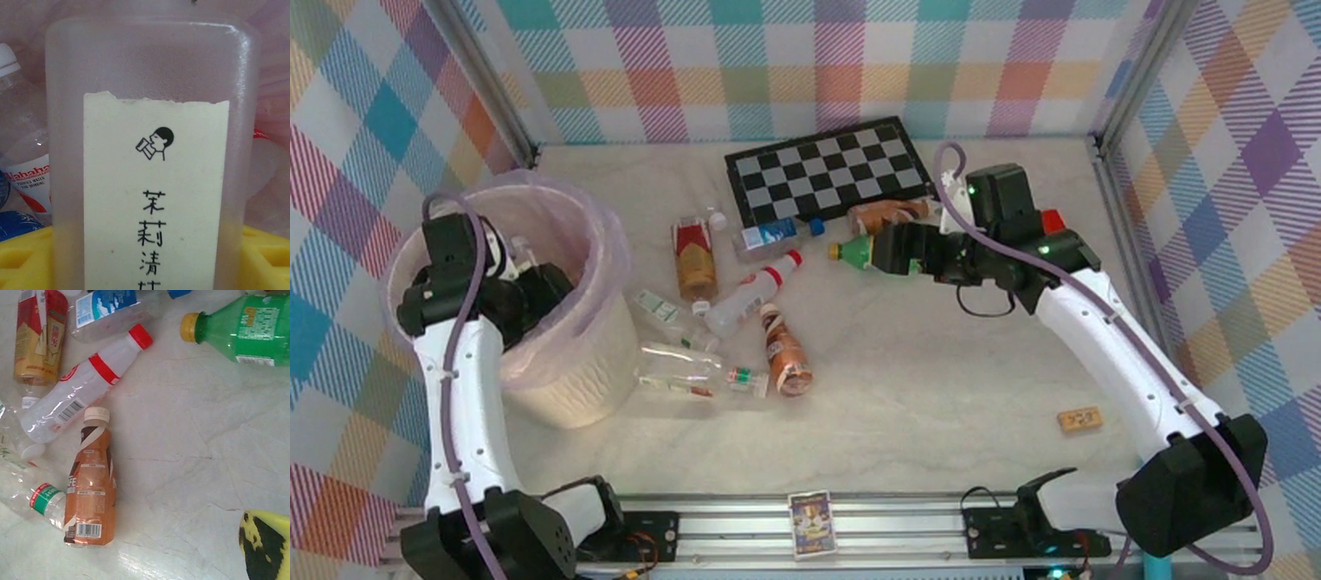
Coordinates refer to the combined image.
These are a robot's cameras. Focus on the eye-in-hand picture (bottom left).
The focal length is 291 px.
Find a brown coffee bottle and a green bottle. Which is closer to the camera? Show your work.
Brown coffee bottle: pixel (91, 489), depth ≈ 32.4 cm
Green bottle: pixel (269, 331), depth ≈ 23.4 cm
Depths: 23.4 < 32.4
Answer: green bottle
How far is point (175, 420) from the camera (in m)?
0.332
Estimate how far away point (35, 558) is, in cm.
42.6
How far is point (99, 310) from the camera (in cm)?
35.5
